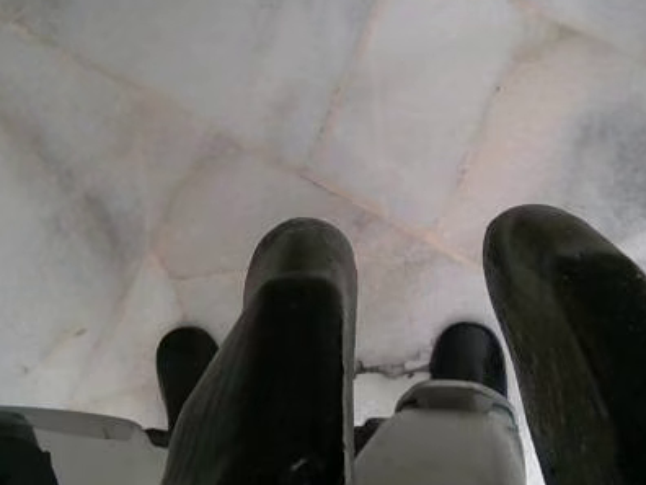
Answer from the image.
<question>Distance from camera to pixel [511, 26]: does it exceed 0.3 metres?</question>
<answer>yes</answer>
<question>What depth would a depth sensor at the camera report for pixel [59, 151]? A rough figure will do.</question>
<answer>It's 0.73 metres away.</answer>
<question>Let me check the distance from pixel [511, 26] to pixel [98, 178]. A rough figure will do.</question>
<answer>Approximately 0.46 metres.</answer>
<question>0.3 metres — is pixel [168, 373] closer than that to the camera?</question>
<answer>no</answer>
